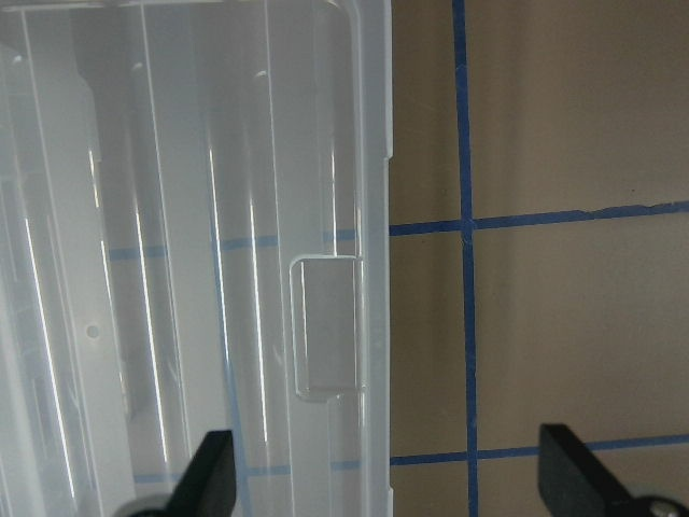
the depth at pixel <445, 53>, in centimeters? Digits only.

42.4

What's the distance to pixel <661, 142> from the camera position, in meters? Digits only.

0.440

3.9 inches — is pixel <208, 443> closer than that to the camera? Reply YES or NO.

NO.

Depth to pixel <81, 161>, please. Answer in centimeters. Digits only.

44.3

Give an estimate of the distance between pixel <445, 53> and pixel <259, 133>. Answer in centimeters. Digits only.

17.2

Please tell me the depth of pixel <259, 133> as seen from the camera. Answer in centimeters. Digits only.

44.0

